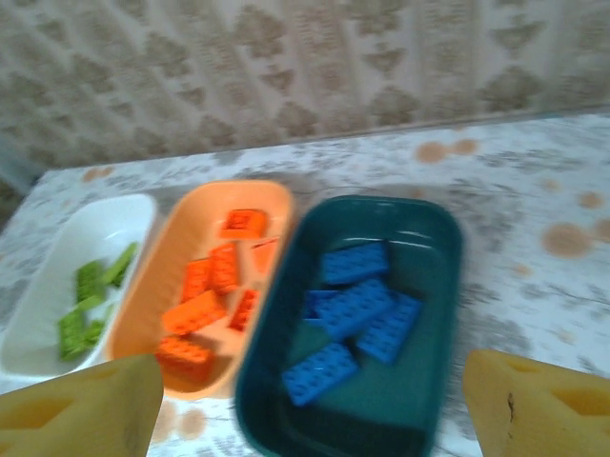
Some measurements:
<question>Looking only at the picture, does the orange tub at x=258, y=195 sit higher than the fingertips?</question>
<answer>Yes.</answer>
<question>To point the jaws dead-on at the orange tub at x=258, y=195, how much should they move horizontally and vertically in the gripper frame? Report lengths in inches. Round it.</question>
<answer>2 inches left, 3 inches down.</answer>
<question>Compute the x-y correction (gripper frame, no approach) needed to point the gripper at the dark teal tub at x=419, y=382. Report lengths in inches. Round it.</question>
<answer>4 inches right, 7 inches down.</answer>
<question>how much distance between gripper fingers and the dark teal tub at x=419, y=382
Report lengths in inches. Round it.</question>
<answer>Approximately 11 inches.</answer>
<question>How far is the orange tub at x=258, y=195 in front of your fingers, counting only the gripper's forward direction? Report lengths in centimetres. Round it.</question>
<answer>Approximately 36 centimetres.</answer>
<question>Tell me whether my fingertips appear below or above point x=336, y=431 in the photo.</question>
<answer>Above.</answer>
